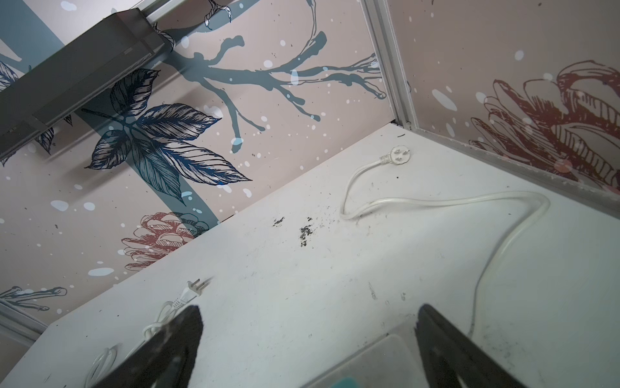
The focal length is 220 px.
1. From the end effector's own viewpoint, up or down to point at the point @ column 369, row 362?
down
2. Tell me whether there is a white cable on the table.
Yes, a white cable lies on the table.
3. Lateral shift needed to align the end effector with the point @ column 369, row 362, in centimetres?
5.7 to the right
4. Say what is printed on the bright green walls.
The walls are pinkish, not green; they show flowers, leaves and branches.
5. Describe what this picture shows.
A tilted view of a white tabletop with white cables, a cluster of small dark specks and part of a clear container, in front of pinkish walls printed with flowers, leaves and branches, with two dark gripper fingers at the bottom edge.
